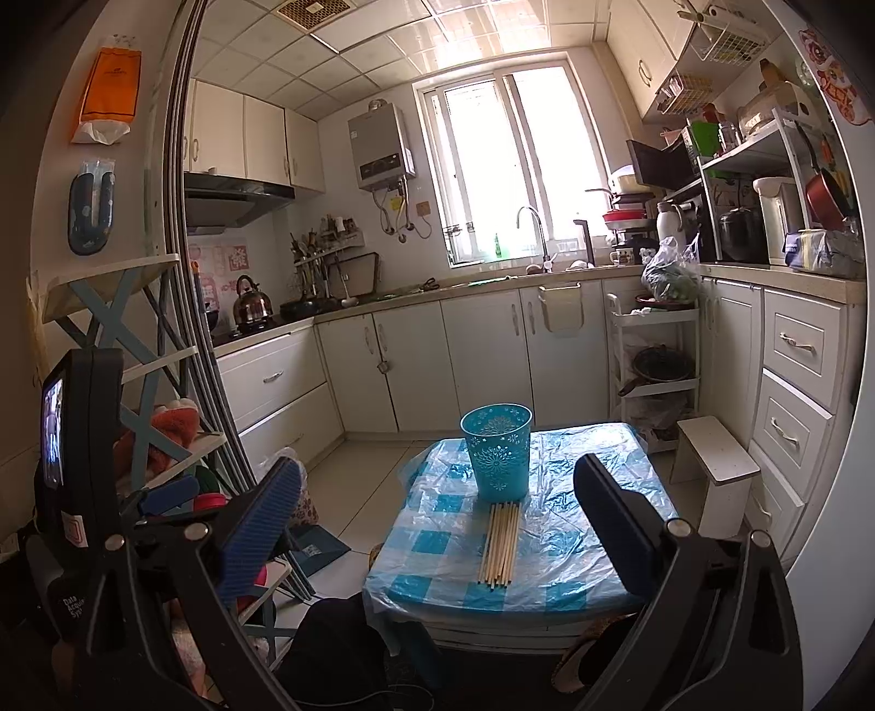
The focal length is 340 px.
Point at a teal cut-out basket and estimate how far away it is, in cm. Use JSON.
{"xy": [499, 450], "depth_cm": 55.2}
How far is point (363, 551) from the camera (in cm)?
105.8
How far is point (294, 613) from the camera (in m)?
0.76
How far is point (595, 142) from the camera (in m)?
1.56
